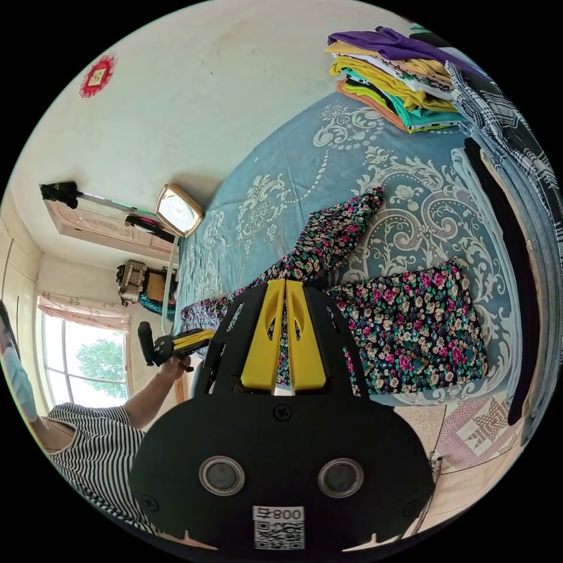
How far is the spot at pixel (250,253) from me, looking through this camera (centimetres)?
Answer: Roughly 64.6 centimetres.
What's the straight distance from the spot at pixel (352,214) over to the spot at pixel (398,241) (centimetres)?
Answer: Roughly 11.8 centimetres.
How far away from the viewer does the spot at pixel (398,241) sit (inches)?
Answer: Roughly 11.1 inches.
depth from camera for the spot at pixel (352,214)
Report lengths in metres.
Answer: Roughly 0.333 metres.
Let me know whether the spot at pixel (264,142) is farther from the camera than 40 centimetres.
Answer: Yes.
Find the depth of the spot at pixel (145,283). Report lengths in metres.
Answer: Roughly 2.447 metres.
